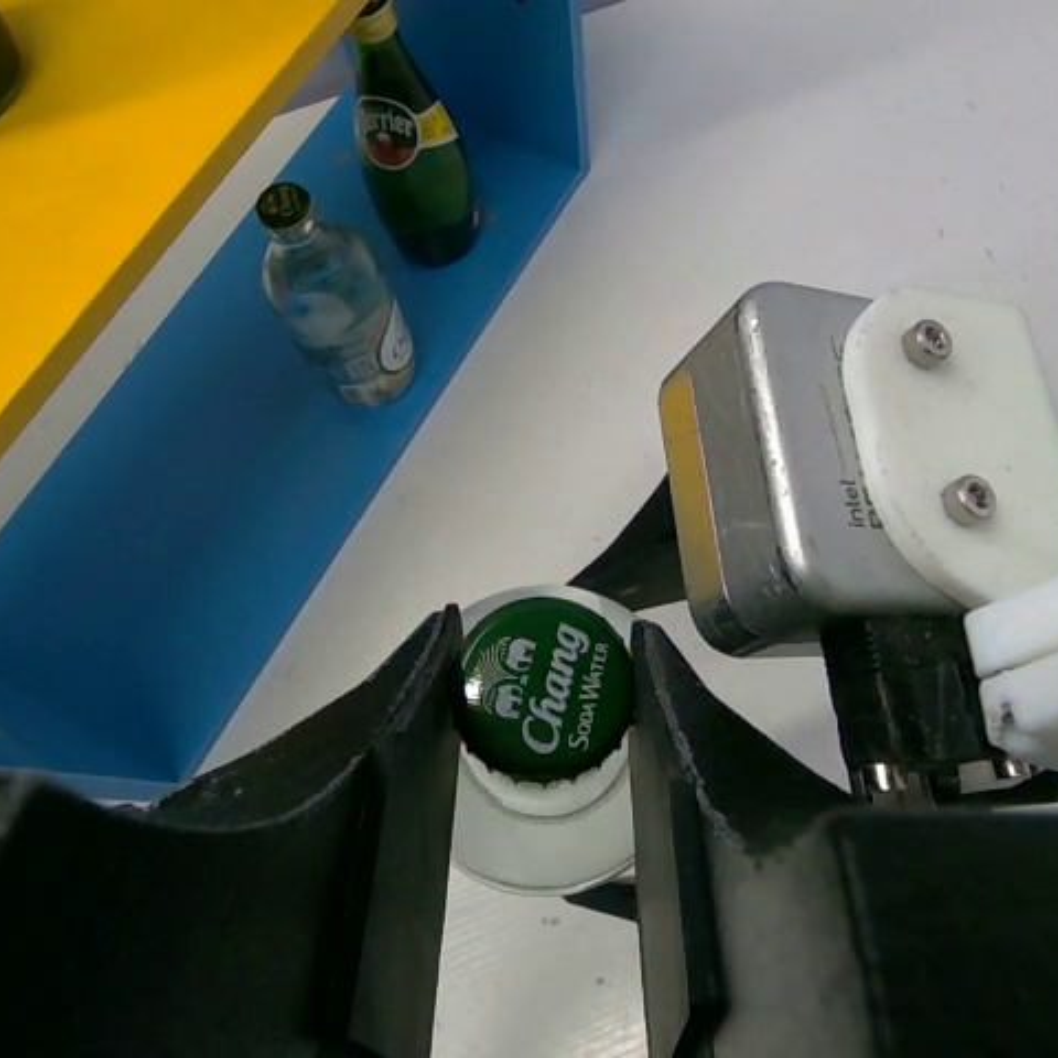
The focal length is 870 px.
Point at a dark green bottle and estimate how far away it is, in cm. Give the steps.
Pixel: (411, 148)
Endpoints: (362, 148), (449, 119)
Span in pixels = sqrt((449 - 362)^2 + (148 - 119)^2) = 92 px
True span: about 5.5 cm
Distance = focal length * true span / span in pixels = 870 * 5.5 / 92 = 52.0 cm
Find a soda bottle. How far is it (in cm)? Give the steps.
Pixel: (322, 285)
Endpoints: (284, 318), (377, 268)
Span in pixels = sqrt((377 - 284)^2 + (318 - 268)^2) = 106 px
True span: about 5.8 cm
Distance = focal length * true span / span in pixels = 870 * 5.8 / 106 = 47.6 cm
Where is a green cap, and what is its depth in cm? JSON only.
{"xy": [549, 673], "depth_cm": 11.4}
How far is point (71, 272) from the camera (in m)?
0.293
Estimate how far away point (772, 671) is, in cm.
51.3
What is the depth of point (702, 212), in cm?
62.2
